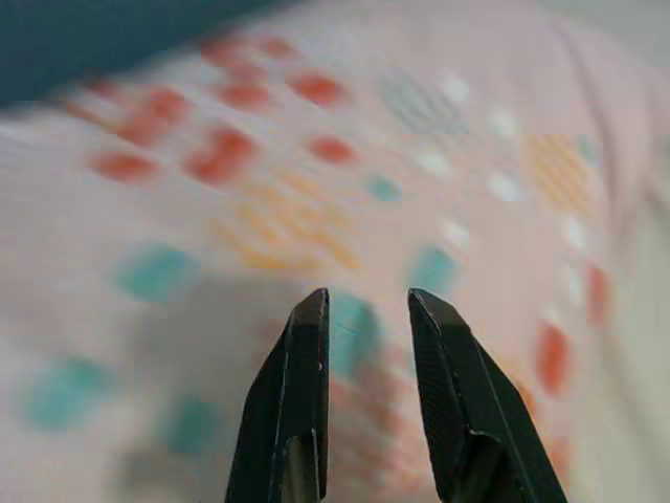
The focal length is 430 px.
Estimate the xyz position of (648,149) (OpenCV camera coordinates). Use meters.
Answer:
(0.201, -0.062, 0.271)

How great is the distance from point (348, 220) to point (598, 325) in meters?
0.141

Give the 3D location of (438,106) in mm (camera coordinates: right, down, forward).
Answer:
(63, -85, 257)

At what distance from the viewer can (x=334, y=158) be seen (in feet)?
0.716

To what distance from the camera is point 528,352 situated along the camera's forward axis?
0.635 ft

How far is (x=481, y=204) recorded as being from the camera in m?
0.222

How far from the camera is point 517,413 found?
73 mm

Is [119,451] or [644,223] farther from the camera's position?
[644,223]

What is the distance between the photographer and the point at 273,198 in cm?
20.0

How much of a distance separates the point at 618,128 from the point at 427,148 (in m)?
0.137

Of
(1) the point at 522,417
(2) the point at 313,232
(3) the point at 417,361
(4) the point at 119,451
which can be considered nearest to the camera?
(1) the point at 522,417

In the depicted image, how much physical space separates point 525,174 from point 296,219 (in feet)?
0.440

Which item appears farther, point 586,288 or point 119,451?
point 586,288

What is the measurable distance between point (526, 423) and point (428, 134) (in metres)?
0.197

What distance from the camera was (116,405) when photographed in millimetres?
153

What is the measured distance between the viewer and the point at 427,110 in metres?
0.253

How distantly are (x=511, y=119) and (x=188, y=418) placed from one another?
0.239 m

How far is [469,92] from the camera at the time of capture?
0.269 meters

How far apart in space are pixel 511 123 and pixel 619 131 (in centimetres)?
7.6

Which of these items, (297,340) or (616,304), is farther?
(616,304)

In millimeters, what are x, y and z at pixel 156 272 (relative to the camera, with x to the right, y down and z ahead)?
(-73, 11, 174)

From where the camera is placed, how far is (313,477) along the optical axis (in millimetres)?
74

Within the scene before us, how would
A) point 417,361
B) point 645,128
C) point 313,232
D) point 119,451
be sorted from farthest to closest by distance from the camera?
point 645,128, point 313,232, point 119,451, point 417,361
